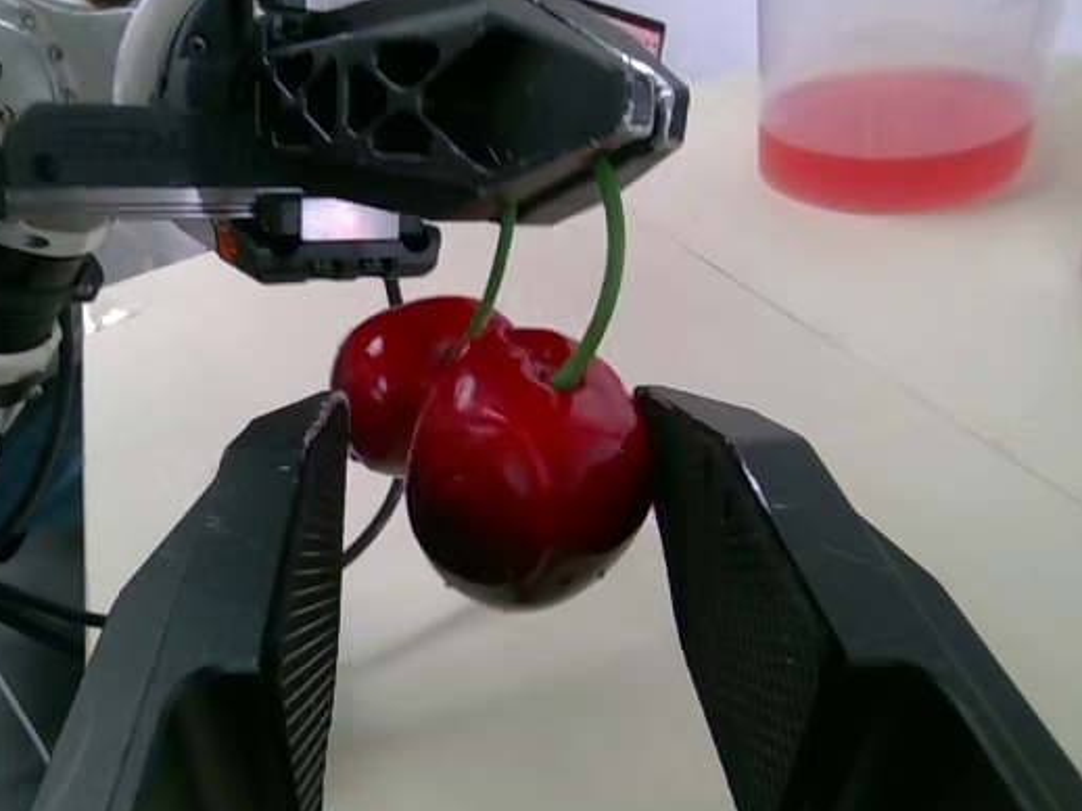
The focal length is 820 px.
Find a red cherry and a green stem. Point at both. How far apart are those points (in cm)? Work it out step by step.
Red cherry: at (529, 490), depth ≈ 8.2 cm
Green stem: at (602, 180), depth ≈ 8.7 cm
Gap in the image plane ≈ 3.3 cm
Depth gap = 8.7 - 8.2 = 0.5 cm
Total distance = sqrt(gap in the image plane^2 + depth gap^2) = sqrt(3.3^2 + 0.5^2) = 3.3 cm
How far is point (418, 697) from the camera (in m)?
0.295
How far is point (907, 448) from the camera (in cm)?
34.9
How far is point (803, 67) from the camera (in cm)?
52.1
